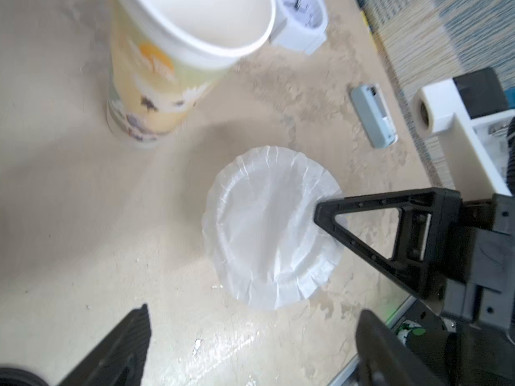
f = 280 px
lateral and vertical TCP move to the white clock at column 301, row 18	right 74 millimeters / up 89 millimeters
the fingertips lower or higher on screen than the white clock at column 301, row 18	lower
